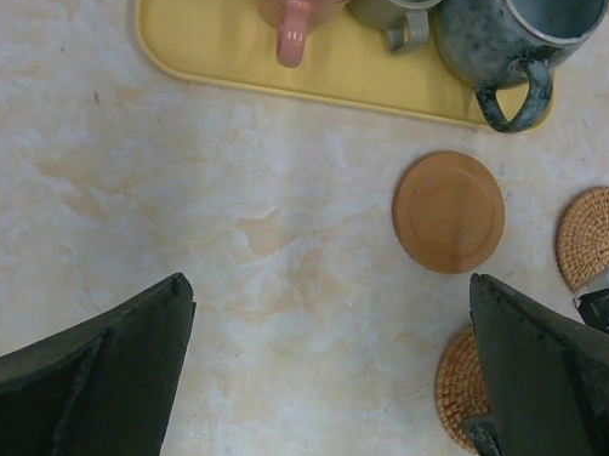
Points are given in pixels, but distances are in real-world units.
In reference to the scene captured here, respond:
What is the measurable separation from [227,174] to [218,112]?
4.1 centimetres

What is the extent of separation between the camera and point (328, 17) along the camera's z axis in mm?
284

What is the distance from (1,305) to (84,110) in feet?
0.410

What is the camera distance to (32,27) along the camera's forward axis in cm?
29.2

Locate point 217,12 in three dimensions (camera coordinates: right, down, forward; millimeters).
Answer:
(-57, -142, 314)

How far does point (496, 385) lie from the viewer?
0.122m

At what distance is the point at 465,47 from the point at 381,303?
0.181 m

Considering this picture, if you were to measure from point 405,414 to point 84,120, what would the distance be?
0.291 meters

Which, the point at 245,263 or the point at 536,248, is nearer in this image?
the point at 245,263

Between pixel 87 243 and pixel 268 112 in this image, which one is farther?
pixel 268 112

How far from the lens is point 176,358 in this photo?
13.6cm

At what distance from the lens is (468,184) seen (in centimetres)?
34.7

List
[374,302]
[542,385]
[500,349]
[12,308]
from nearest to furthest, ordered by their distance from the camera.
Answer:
[542,385]
[500,349]
[12,308]
[374,302]

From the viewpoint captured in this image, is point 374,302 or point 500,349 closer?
point 500,349

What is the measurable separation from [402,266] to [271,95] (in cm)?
15.1

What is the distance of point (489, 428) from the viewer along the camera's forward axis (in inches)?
11.77

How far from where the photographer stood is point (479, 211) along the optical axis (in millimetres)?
348

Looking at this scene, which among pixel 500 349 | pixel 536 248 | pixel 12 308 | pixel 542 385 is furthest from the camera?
pixel 536 248

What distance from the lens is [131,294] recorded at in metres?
0.299

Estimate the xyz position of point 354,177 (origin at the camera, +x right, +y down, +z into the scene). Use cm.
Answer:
(3.6, -3.6, 33.3)

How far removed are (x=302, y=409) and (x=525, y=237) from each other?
0.700 ft

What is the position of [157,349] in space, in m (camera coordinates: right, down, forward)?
(-0.037, 0.031, 0.121)

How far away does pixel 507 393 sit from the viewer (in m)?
0.114
